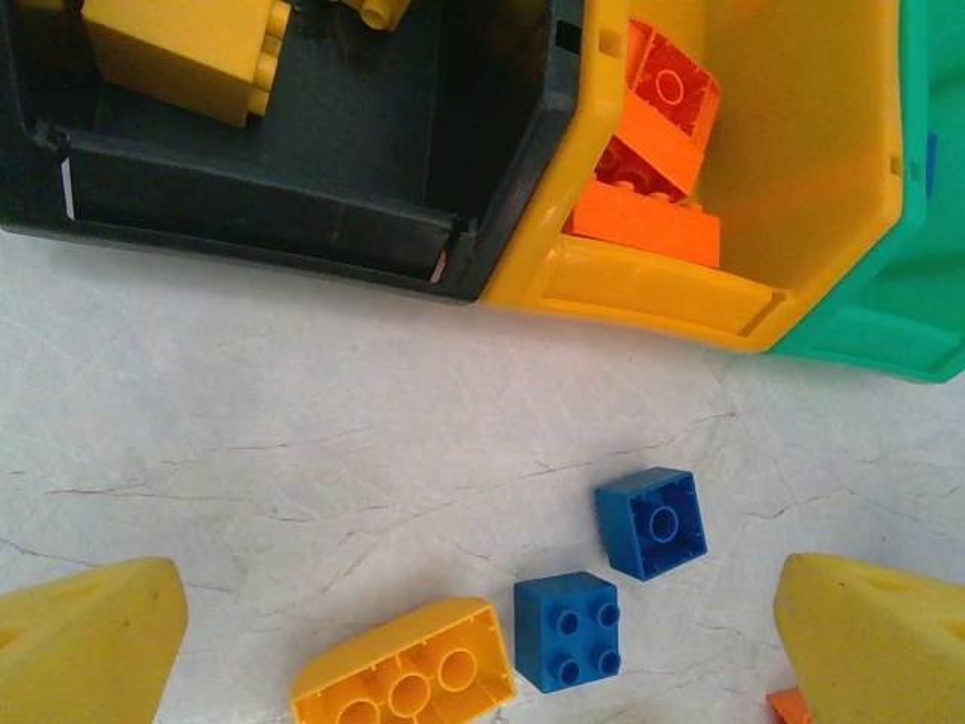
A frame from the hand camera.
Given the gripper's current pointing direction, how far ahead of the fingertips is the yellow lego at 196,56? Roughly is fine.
0.10 metres
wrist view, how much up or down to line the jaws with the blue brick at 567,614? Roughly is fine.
0.09 metres down
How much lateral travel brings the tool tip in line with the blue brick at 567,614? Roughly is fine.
0.03 metres right
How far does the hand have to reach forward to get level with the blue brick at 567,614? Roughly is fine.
0.07 metres
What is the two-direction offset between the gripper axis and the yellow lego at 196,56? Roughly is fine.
0.07 metres left, then 0.08 metres up
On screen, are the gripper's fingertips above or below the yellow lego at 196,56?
below
